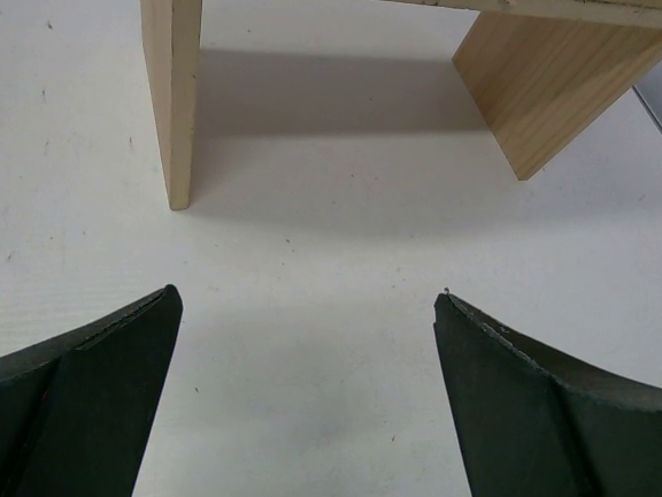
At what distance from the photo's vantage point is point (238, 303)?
350 millimetres

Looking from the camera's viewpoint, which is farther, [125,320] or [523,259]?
[523,259]

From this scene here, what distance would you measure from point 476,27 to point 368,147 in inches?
8.98

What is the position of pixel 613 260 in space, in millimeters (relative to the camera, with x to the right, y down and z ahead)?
(316, 14, 504)

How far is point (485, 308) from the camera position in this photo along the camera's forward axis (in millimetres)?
419

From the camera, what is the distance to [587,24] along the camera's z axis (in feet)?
1.380

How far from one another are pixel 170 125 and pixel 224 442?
0.695 ft

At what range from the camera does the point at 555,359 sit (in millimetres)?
91

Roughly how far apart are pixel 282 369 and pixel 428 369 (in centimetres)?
12.2

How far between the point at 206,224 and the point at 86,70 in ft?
0.635

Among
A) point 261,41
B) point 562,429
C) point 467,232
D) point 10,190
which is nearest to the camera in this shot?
point 562,429

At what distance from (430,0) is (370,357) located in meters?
0.254

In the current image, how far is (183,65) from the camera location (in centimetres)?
24.3

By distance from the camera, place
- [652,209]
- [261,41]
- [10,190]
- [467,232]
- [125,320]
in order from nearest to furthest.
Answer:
[125,320] → [10,190] → [467,232] → [261,41] → [652,209]

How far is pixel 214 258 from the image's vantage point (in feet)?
1.187

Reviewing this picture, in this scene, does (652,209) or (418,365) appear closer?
(418,365)

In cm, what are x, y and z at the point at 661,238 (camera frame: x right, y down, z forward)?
(40.3, -1.2, 55.0)

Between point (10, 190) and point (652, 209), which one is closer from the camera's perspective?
point (10, 190)

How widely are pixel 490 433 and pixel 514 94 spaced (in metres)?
0.498

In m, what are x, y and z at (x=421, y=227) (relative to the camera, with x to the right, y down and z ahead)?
(0.088, -0.021, 0.443)

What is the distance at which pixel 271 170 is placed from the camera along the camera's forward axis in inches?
16.53

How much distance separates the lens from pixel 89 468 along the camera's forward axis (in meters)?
0.093

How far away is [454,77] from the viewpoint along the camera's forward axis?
0.578 metres
